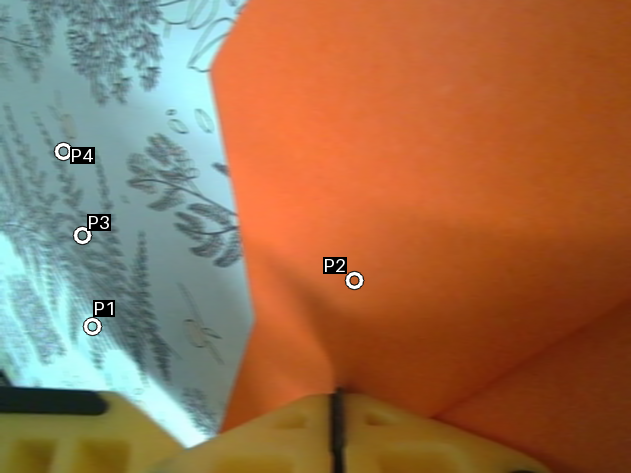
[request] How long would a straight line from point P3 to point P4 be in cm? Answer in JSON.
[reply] {"answer_cm": 2.8}
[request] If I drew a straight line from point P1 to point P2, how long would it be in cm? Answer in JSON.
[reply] {"answer_cm": 14.5}
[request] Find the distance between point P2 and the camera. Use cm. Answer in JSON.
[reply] {"answer_cm": 7.8}
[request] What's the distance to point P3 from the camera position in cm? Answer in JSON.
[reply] {"answer_cm": 16.8}
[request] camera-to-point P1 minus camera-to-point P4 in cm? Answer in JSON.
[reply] {"answer_cm": 3.2}
